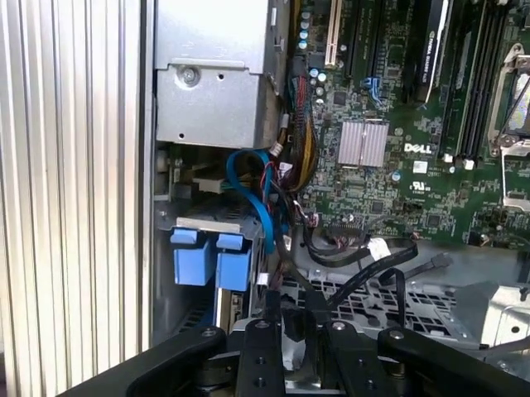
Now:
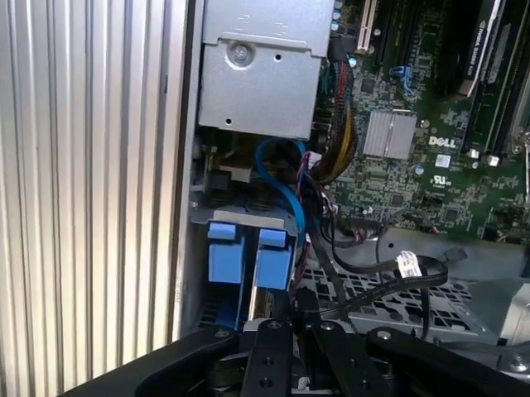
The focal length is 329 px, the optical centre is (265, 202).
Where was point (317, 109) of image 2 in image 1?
[292, 123]
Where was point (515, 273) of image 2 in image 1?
[508, 278]
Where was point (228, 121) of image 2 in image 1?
[181, 135]
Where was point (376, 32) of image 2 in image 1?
[342, 48]
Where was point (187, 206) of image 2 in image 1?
[150, 213]
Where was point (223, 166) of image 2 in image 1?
[194, 179]
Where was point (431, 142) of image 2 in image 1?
[407, 149]
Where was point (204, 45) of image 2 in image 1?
[157, 70]
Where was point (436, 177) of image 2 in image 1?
[414, 183]
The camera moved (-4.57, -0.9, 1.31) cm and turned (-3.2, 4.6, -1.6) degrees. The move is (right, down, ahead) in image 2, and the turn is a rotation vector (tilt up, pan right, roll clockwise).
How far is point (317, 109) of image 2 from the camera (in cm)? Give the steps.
In image 1: (292, 123)
Lens distortion: small
With the camera's turn undone = (292, 123) rotated by (3.2, -4.6, 1.6) degrees = (268, 104)
Parallax in x = 268 - 317 = -49 px
Pixels from centre = 268 - 265 = 3 px
Depth = (focal length · move right - pixels from centre · move ahead) / parallax = (329 · (-4.57) - 3 · 1.31) / (-49) = (-1503.53 - 3.93) / (-49) = -1507.46 / (-49) = 30.8 cm
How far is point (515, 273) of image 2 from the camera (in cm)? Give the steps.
In image 1: (508, 278)
Lens distortion: small
With the camera's turn undone = (508, 278) rotated by (3.2, -4.6, 1.6) degrees = (465, 261)
Parallax in x = 465 - 515 = -50 px
Pixels from centre = 465 - 265 = 200 px
Depth = (focal length · move right - pixels from centre · move ahead) / parallax = (329 · (-4.57) - 200 · 1.31) / (-50) = (-1503.53 - 262) / (-50) = -1765.53 / (-50) = 35.3 cm
